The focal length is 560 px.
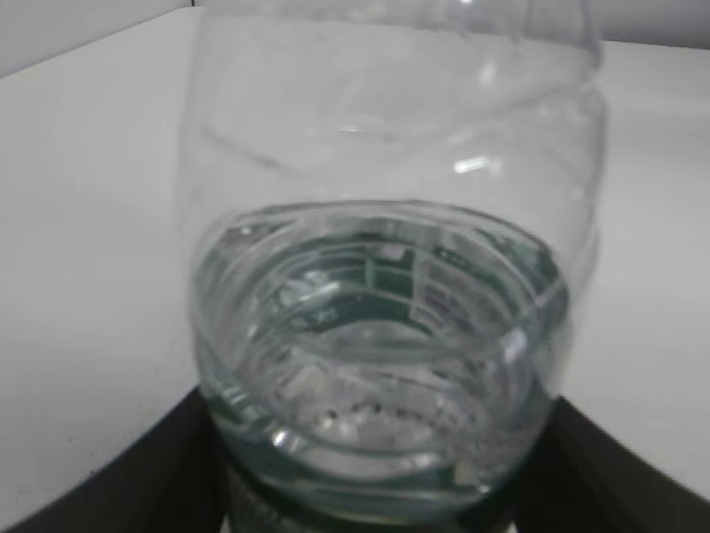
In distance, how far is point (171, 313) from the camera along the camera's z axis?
22.1 centimetres

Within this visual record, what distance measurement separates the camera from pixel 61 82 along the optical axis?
0.419m

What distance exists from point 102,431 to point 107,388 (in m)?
0.017

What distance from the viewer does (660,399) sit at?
19.3 cm

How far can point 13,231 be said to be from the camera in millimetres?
262

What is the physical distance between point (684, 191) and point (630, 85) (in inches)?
6.99

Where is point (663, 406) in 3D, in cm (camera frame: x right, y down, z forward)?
(10.3, 4.6, 19.1)

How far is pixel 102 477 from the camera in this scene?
8.2 cm

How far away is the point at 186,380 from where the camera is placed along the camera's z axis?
7.63 inches

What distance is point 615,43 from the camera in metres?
0.552

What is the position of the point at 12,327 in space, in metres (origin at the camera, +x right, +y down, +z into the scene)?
(-0.127, 0.023, 0.212)

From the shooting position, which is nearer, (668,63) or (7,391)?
(7,391)

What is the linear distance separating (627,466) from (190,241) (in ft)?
0.702

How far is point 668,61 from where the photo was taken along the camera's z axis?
503 millimetres

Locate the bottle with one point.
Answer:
[386, 322]

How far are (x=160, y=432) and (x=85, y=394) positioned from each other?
112mm

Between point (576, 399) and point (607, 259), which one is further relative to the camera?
point (607, 259)

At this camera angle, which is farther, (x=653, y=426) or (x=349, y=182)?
(x=349, y=182)
